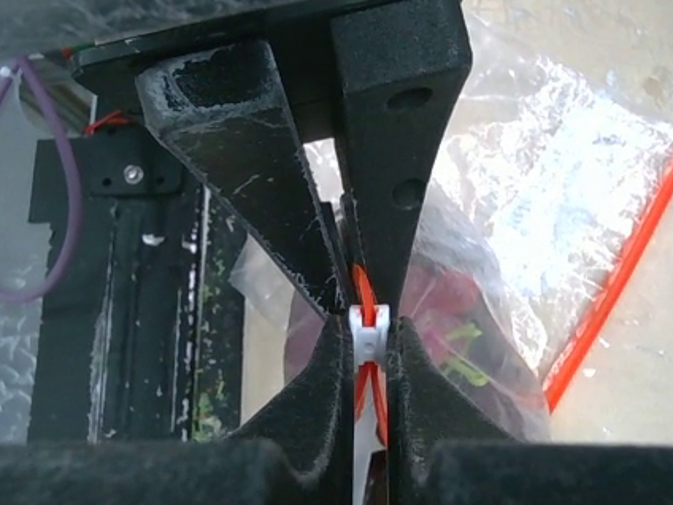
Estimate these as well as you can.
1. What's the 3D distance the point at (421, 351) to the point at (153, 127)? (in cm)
6.0
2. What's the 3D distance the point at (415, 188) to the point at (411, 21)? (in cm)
4.4
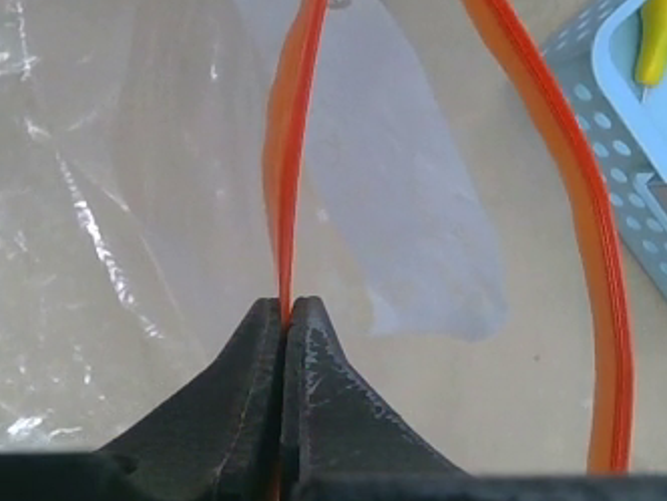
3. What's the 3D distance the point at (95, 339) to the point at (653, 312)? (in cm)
27.2
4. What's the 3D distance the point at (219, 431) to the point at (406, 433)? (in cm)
2.0
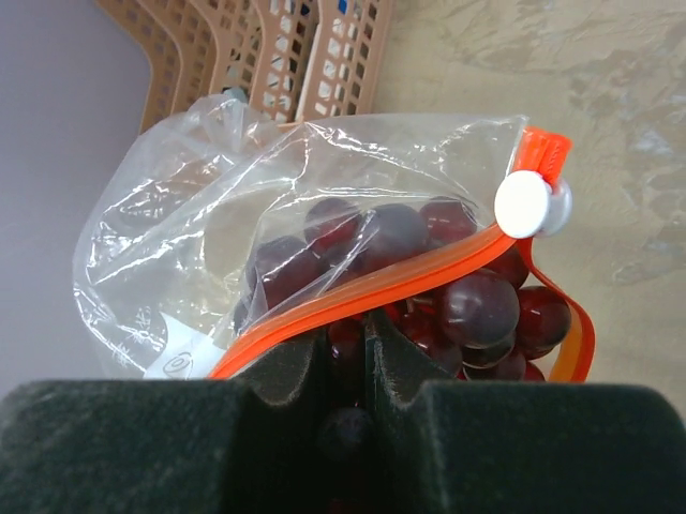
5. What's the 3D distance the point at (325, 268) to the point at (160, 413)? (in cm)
9.6
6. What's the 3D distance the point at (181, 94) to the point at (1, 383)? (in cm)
41.1
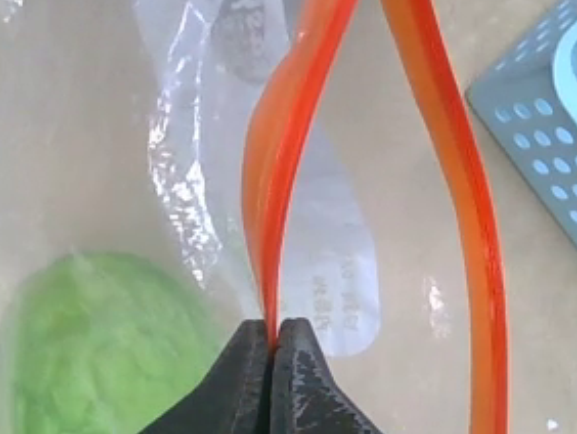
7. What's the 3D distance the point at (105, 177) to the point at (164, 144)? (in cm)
2.7
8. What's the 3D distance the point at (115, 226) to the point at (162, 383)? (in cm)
10.4
